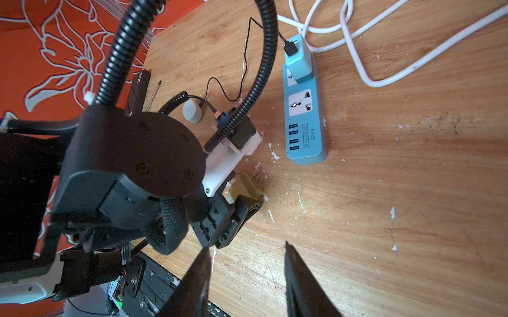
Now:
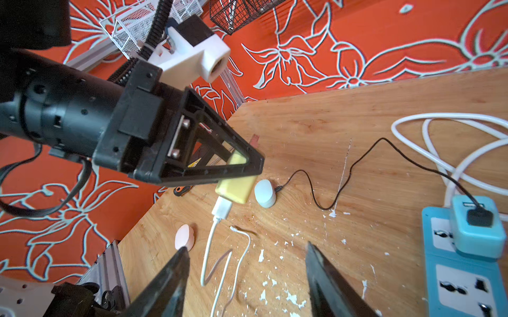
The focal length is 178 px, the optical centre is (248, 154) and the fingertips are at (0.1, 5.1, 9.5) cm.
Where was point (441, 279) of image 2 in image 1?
[290, 103]
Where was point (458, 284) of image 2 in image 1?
[297, 101]
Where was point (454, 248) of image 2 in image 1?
[296, 81]
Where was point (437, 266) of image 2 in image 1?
[288, 97]
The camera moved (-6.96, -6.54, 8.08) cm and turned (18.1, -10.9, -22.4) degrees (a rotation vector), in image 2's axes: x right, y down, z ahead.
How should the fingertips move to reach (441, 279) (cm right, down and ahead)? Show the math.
Same point in image 1: (290, 103)
Lens distortion: small
Corrected for the turn = (290, 103) rotated by (-18.1, 10.9, 22.4) degrees = (332, 185)
Shift in x = 332 − 441 = -109 px
Pixels from centre = 332 − 248 = 84 px
Depth = (focal length × move right − pixels from centre × move ahead) / shift = (178 × (-6.96) − 84 × 8.08) / (-109) = (-1238.88 − 678.72) / (-109) = -1917.6 / (-109) = 17.6 cm
Right of the camera ≈ 19.1 cm
Down from the camera ≈ 11.6 cm
From the fingertips = (right, down, depth) − fingertips = (19.1, 11.6, 17.6) − (0.1, 5.1, 9.5) = (19.0, 6.5, 8.1) cm
If I closed now, would that point be between the fingertips? no
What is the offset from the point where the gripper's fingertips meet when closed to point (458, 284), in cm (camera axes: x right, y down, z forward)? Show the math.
Same point in image 1: (297, 101)
Lens distortion: small
Corrected for the turn = (297, 101) rotated by (-18.1, 10.9, 22.4) degrees = (340, 186)
Shift in x = 340 − 458 = -118 px
Pixels from centre = 340 − 248 = 92 px
Depth = (focal length × move right − pixels from centre × move ahead) / shift = (178 × (-6.96) − 92 × 8.08) / (-118) = (-1238.88 − 743.36) / (-118) = -1982.24 / (-118) = 16.8 cm
Right of the camera ≈ 19.8 cm
Down from the camera ≈ 11.5 cm
From the fingertips = (right, down, depth) − fingertips = (19.8, 11.5, 16.8) − (0.1, 5.1, 9.5) = (19.7, 6.4, 7.3) cm
If I closed now, would that point be between the fingertips? no
